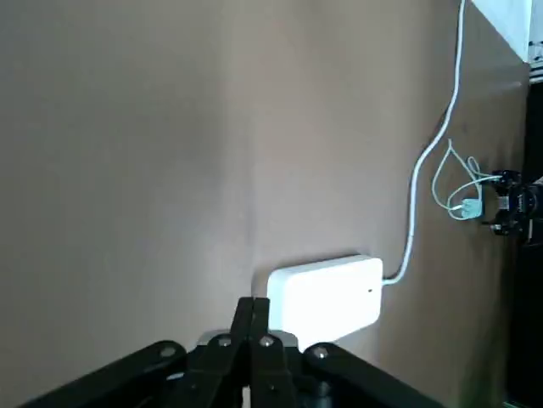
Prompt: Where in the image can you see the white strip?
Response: (327, 291)

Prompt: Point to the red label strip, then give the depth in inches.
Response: No red label strip in view

